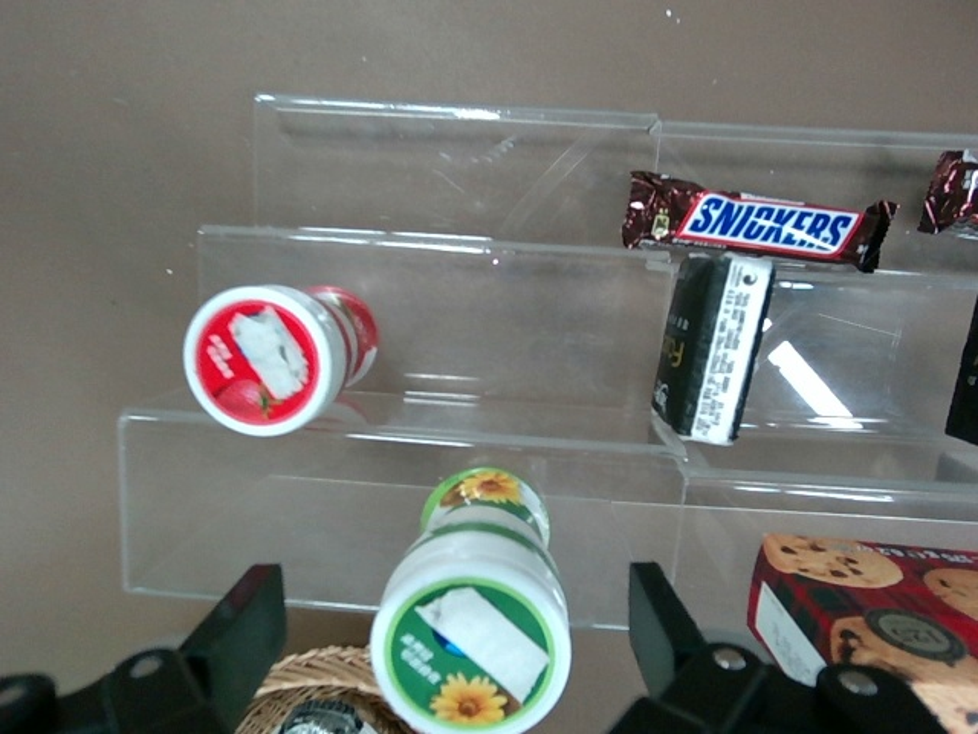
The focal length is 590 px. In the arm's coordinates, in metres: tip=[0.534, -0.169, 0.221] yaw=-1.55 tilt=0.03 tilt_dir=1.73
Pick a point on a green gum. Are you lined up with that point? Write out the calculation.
Green gum: at (471, 627)
Going straight down, the gripper lands at: (461, 560)
Gap right in the image ≈ 0.004 m
Gap up in the image ≈ -0.015 m
Image right, in the arm's axes = (cos(yaw), sin(yaw)) = (cos(-1.55), sin(-1.55)) = (0.021, -1.000)
Image up, in the arm's axes = (-sin(yaw), cos(yaw)) = (1.000, 0.021)
Move = gap right × image right + gap up × image up = 0.004 × (0.021, -1.000) + (-0.015) × (1.000, 0.021) = (-0.015, -0.004) m
New position = tip + move = (0.534, -0.169) + (-0.015, -0.004) = (0.519, -0.173) m
Distance to move = √((-0.015)² + (-0.004)²) = 0.016 m
Lined up (within 0.02 m)? 0.016 < 0.02, so yes
